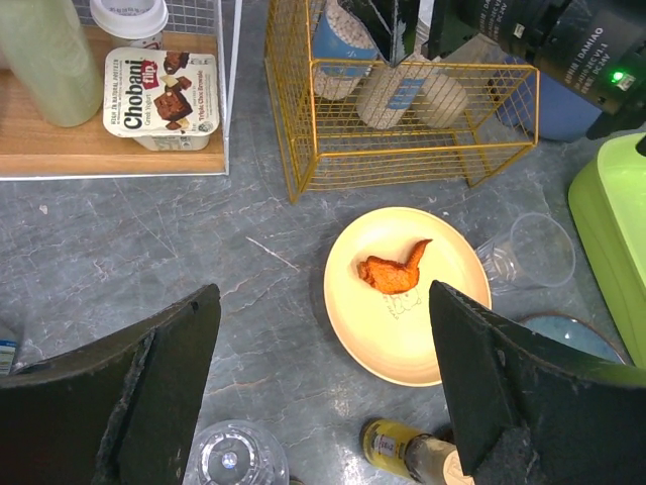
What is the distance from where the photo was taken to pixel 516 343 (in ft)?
0.289

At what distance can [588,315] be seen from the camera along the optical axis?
1.704 feet

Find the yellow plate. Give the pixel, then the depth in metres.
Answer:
(404, 333), 0.440 metres

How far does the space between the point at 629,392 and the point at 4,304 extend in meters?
0.454

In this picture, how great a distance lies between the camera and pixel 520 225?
44.7 centimetres

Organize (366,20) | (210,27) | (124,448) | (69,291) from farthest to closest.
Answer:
(210,27) > (69,291) > (366,20) > (124,448)

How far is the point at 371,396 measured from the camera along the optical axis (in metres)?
0.413

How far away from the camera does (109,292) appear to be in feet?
1.252

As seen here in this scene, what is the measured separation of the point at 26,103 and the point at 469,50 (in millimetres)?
460

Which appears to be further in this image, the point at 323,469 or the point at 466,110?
the point at 466,110

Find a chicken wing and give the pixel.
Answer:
[392, 270]

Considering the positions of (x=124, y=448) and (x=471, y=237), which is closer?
(x=124, y=448)

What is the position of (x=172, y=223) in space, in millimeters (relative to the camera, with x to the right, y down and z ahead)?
(-167, -21, 419)

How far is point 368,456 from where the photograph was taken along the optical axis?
0.370 metres

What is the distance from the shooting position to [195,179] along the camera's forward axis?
0.442 meters

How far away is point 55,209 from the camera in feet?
1.290

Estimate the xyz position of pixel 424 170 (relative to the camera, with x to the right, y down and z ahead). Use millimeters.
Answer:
(127, -97, 528)

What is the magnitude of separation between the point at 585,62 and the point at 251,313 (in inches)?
13.41

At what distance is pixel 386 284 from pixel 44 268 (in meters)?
0.340
